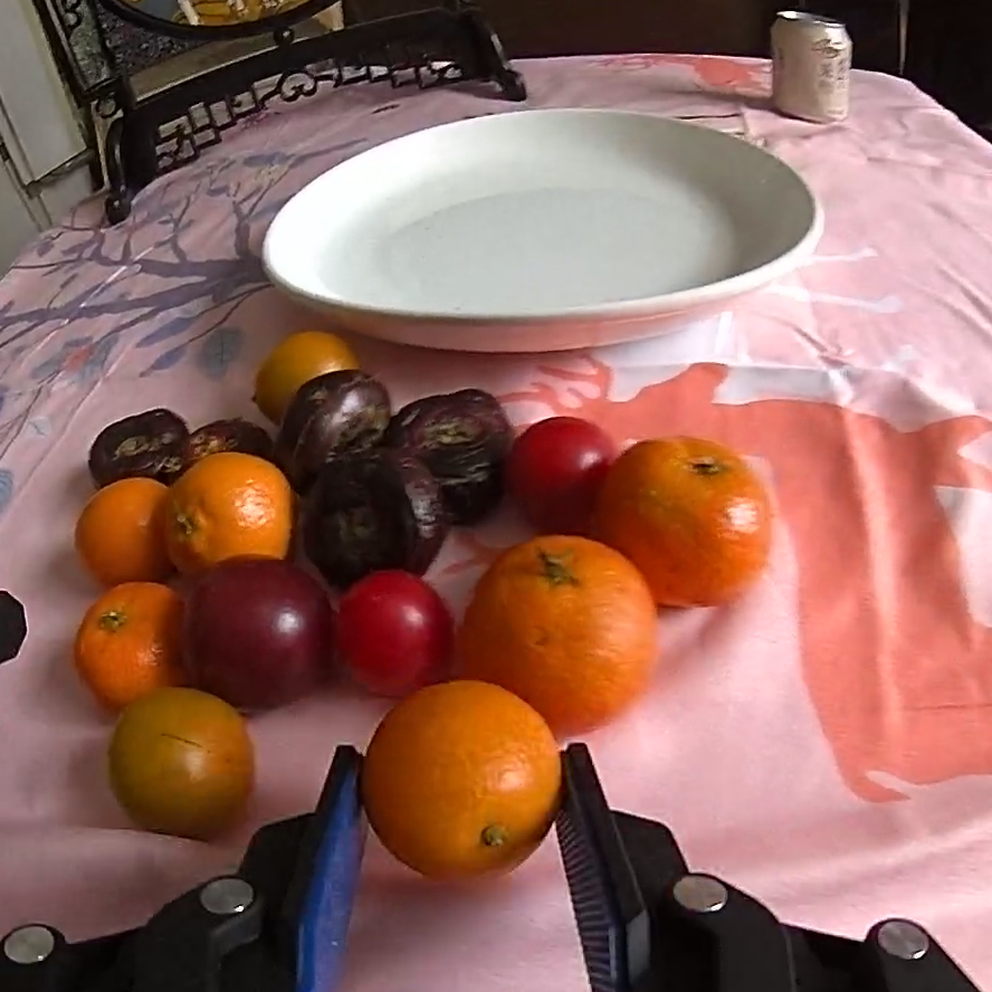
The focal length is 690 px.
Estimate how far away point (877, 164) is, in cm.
31.8
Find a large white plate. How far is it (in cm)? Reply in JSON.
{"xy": [534, 228], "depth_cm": 30.0}
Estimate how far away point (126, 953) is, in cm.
6.8
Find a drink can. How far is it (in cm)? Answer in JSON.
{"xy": [813, 51], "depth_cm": 34.6}
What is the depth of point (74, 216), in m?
0.530
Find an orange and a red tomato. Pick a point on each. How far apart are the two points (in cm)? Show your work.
Orange: at (460, 782), depth ~ 10.1 cm
Red tomato: at (392, 626), depth ~ 15.5 cm
Offset in the image plane ~ 2.6 cm
Depth offset = 15.5 - 10.1 = 5.4 cm
Straight-line distance = sqrt(offset in the image plane**2 + depth offset**2) = sqrt(2.6**2 + 5.4**2) = 6.0 cm
